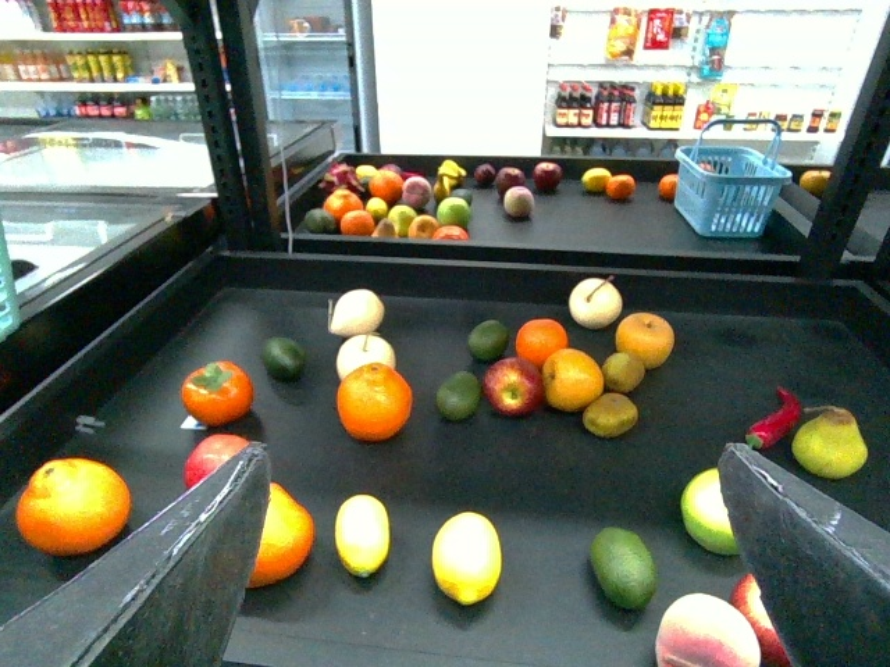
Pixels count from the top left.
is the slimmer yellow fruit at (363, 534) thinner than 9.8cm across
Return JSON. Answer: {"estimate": true}
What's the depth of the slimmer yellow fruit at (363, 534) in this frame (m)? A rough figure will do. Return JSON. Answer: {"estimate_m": 0.54}
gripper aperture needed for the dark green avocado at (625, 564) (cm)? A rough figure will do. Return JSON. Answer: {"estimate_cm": 6}
